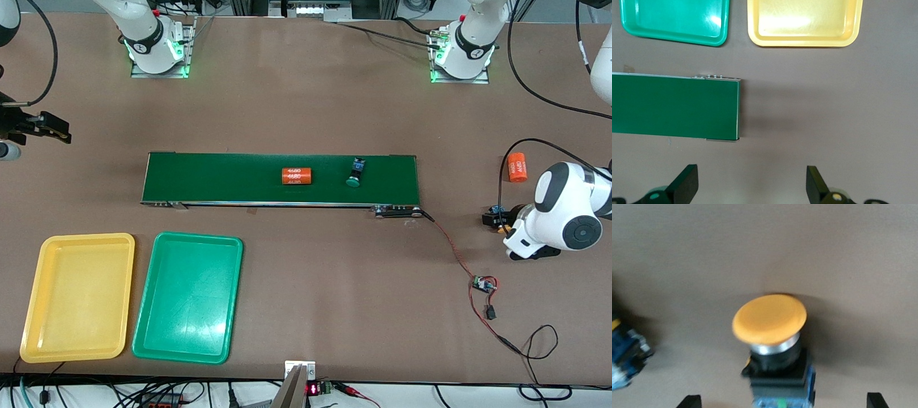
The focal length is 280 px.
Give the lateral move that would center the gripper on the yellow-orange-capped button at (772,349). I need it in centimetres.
left by 0.6 cm
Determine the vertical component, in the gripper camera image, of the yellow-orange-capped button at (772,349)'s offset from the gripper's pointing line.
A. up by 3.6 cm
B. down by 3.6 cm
A. up by 3.6 cm
